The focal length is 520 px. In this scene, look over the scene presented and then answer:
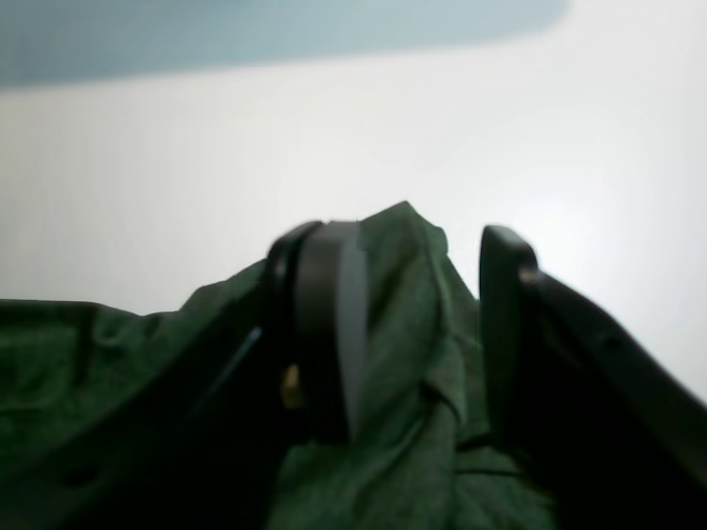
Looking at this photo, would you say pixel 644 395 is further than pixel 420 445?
No

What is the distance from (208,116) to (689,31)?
0.332 metres

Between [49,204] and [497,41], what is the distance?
0.250 m

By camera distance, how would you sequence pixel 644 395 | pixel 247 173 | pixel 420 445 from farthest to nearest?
pixel 247 173
pixel 420 445
pixel 644 395

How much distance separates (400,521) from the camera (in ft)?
0.538

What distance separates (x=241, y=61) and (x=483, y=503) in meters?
0.232

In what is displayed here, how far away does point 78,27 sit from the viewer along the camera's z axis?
26.8 cm

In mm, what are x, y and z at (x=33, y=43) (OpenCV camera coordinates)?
(-144, -101, 260)

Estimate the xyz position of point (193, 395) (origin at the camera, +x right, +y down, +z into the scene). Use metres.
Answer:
(-0.021, 0.018, 0.073)

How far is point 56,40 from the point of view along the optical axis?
263 millimetres

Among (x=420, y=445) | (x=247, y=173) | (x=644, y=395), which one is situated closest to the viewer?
(x=644, y=395)

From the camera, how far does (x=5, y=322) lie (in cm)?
19.4

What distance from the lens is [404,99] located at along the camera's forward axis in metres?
0.276

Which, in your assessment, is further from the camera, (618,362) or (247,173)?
(247,173)

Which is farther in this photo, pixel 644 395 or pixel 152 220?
pixel 152 220

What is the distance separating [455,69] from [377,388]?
198mm

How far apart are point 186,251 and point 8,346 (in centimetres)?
6.7

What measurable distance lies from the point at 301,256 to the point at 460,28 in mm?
269

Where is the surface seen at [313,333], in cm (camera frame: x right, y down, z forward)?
(-0.6, 1.2, 9.0)

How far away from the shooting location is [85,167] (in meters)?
0.232

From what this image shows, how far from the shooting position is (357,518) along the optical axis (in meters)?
0.166

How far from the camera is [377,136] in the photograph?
0.859 feet

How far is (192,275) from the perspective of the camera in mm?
214
